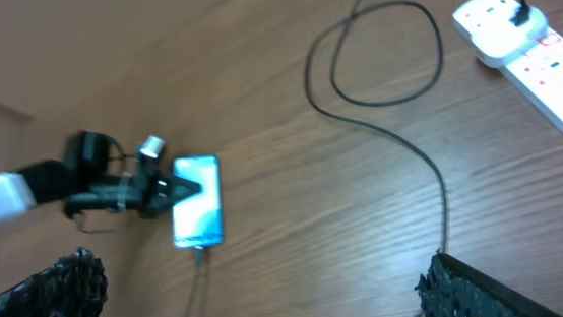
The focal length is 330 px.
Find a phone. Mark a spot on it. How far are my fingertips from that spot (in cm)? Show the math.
Where the fingertips would meet: pixel (268, 269), depth: about 9.5 cm
Phone: pixel (198, 209), depth: about 55.6 cm
Ahead = object depth - fingertip depth = 55.6 - 9.5 = 46.1 cm
Right of the fingertips: about -11.9 cm
Down from the fingertips: about 6.9 cm
Distance = sqrt(ahead^2 + right^2 + down^2) = sqrt(46.1^2 + (-11.9)^2 + 6.9^2) = 48.1 cm
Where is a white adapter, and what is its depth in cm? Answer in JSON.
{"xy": [501, 39], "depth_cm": 37.6}
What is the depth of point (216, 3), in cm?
76.5
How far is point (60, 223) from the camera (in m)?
0.799
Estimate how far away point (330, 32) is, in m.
0.571
